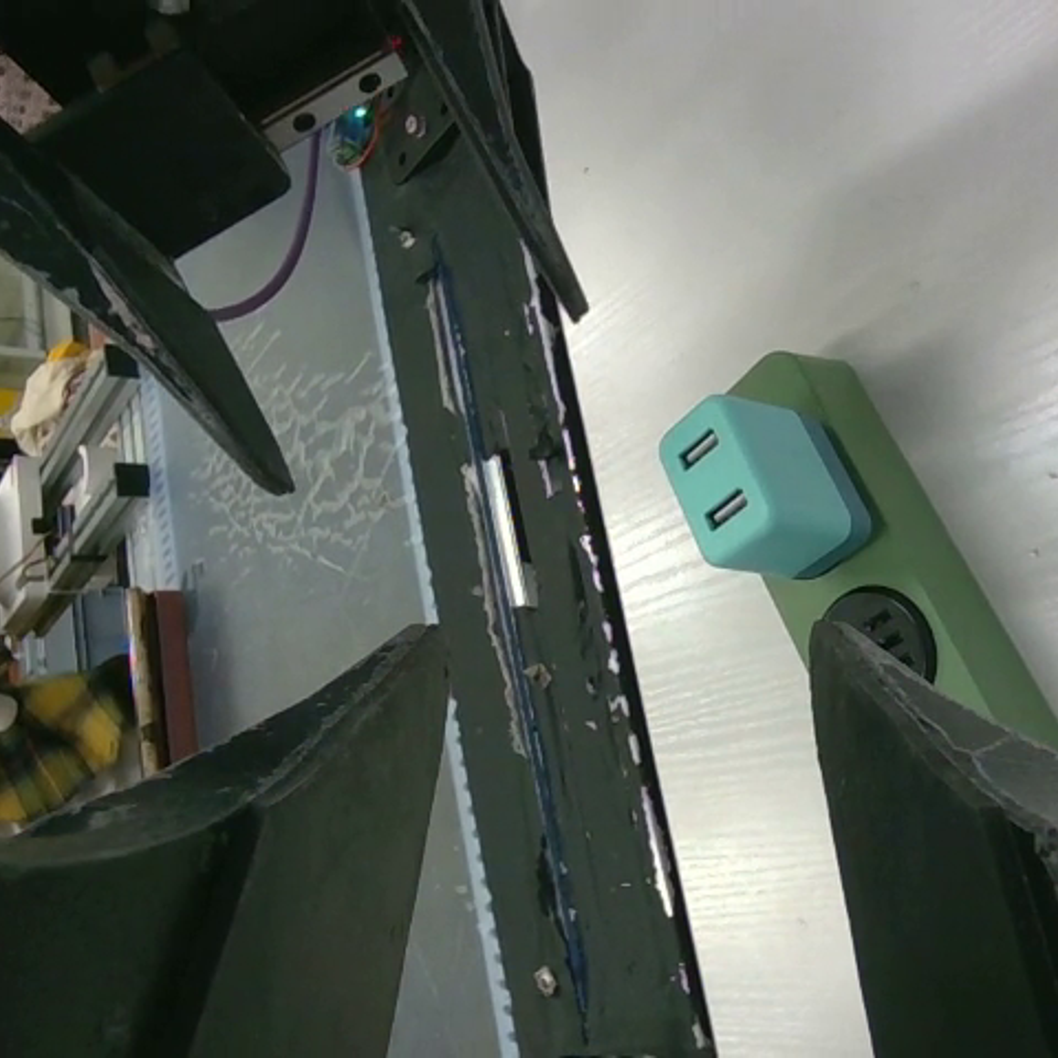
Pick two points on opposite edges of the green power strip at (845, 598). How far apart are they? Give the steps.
Actual size ~ 5.1 cm
Edge pixels: (789, 631), (949, 538)
Apparent size = sqrt((949 - 789)**2 + (631 - 538)**2) = 185 px
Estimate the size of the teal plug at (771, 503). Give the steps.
Actual size ~ 5.4 cm
Edge pixels: (717, 395), (808, 577)
Apparent size = sqrt((808 - 717)**2 + (577 - 395)**2) = 203 px
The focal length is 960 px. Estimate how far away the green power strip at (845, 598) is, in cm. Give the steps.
Distance from the camera = focal length * actual size / apparent size = 960 * 5.1 / 185 = 26.5 cm
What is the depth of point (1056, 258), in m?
0.250
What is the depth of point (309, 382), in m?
0.564
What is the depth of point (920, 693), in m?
0.110
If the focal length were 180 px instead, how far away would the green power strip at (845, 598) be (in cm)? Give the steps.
Distance from the camera = focal length * actual size / apparent size = 180 * 5.1 / 185 = 5.0 cm
